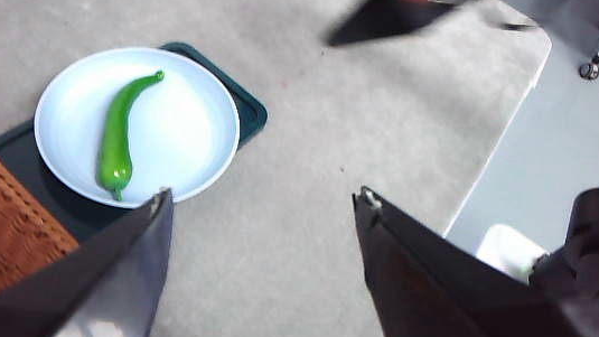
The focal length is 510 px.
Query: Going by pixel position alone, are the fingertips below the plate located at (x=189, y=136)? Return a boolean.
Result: true
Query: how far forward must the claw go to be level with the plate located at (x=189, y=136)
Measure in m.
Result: 0.396
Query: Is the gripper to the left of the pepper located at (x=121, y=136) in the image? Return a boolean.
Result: false
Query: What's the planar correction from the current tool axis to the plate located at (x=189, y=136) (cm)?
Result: 8.4 to the left, 15.8 down
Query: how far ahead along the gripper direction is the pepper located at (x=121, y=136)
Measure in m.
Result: 0.357
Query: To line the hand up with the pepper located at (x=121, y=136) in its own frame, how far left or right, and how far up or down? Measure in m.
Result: 0.147 to the left, 0.141 down
